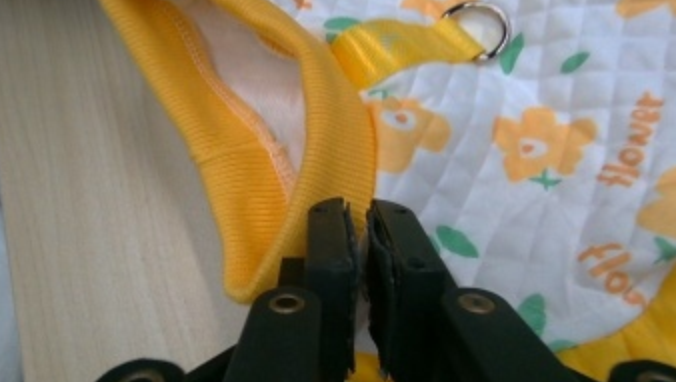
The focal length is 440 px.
**Question:** Depth of the spot at (x=601, y=11) minus depth of the spot at (x=123, y=5)?
**Answer:** Approximately 3.3 cm

**Question:** quick q: the spot at (x=343, y=219) under 20 cm from the cam?
**Answer:** Yep

**Question:** What's the depth of the garment at pixel (x=575, y=139) in this frame?
**Answer:** Approximately 13.1 cm

